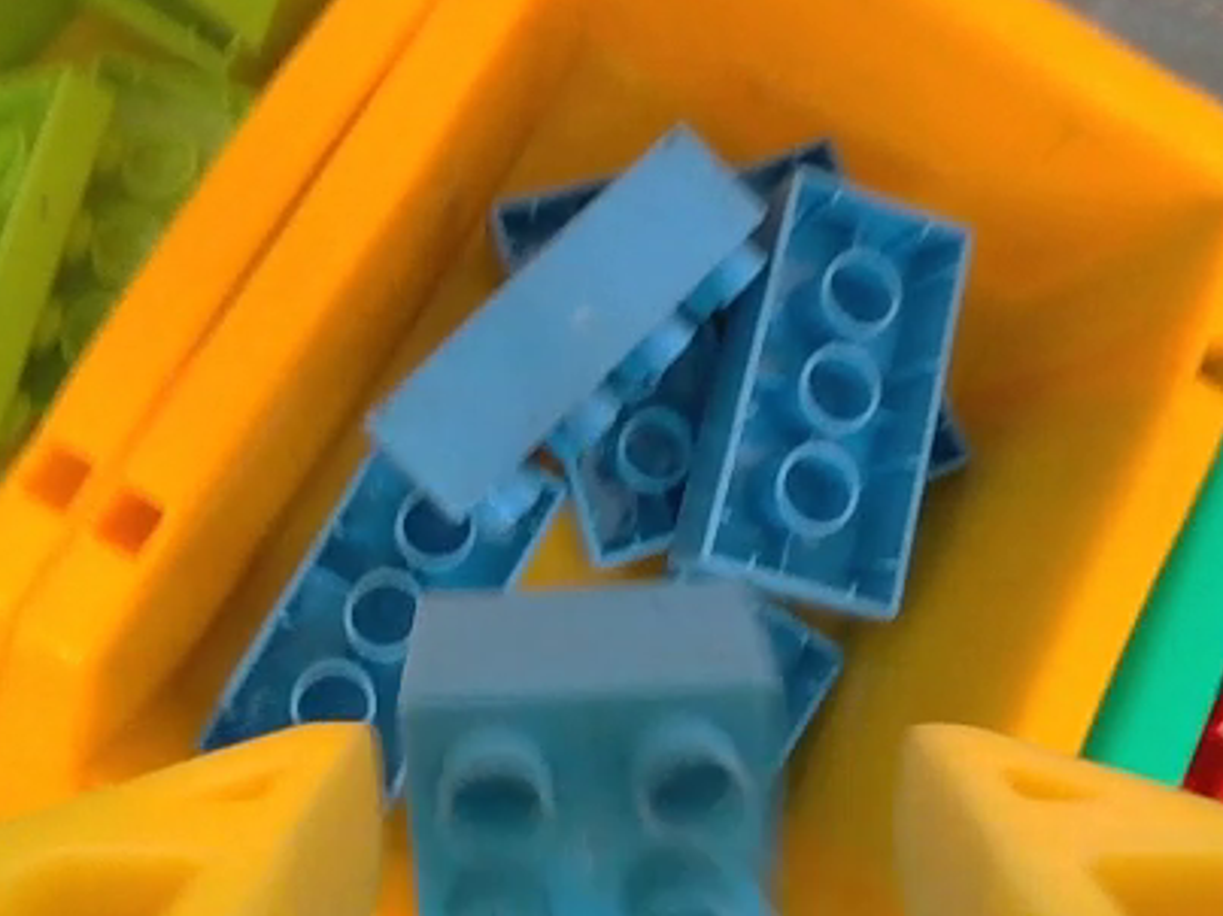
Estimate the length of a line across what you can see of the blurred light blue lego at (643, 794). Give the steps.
Real size ≈ 3.0 cm
Edge pixels: (405, 794), (781, 794)
Size in pixels = 781 − 405 = 376 px
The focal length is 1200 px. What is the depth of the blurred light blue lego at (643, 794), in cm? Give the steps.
Depth = focal length × real size / size in pixels = 1200 × 3.0 / 376 = 9.6 cm
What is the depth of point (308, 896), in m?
0.075
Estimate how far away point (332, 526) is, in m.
0.190
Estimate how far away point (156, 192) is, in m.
0.202
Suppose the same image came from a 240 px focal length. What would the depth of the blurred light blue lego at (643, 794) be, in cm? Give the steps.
Depth = focal length × real size / size in pixels = 240 × 3.0 / 376 = 1.9 cm
